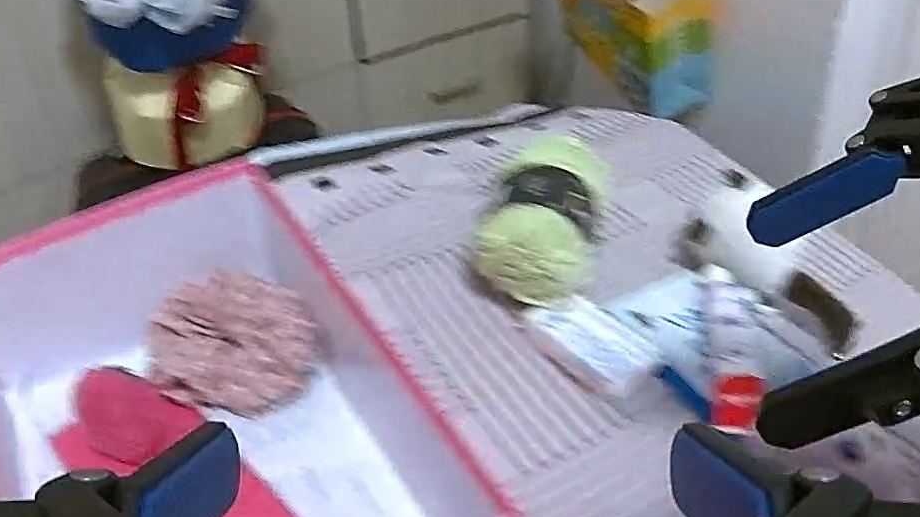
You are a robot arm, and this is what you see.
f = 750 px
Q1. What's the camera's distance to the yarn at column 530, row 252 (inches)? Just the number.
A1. 17.3

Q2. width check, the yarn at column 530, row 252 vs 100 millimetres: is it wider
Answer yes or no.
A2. No

